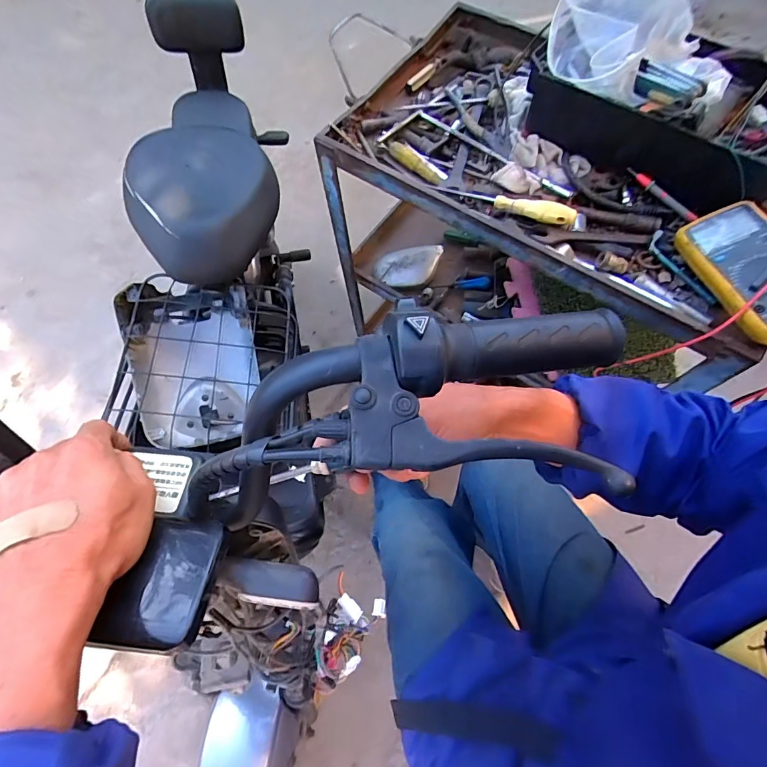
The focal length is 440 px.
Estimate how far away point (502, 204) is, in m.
0.60
